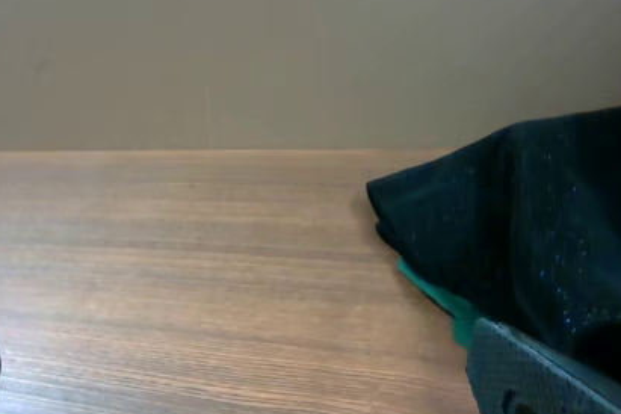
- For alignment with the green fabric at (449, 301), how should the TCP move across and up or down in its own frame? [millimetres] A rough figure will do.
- Right 144 mm / down 162 mm.
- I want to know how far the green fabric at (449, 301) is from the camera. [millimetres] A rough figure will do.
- Roughly 347 mm.
